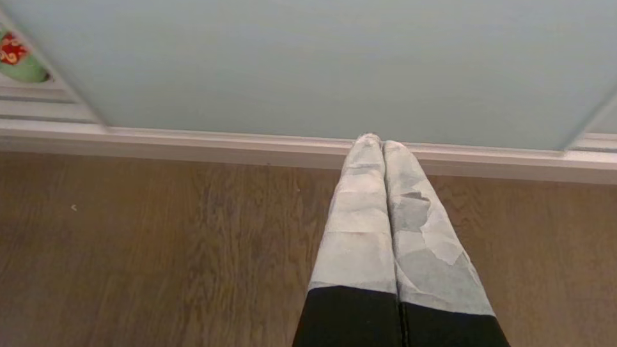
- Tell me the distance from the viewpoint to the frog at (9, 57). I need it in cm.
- 77.5 centimeters
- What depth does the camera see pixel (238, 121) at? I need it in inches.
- 29.3 inches
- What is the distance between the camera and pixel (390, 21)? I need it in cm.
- 49.5 centimeters
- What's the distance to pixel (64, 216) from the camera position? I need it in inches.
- 31.3 inches
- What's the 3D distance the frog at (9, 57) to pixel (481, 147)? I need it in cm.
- 87.3 centimeters
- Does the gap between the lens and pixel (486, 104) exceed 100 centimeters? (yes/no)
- No
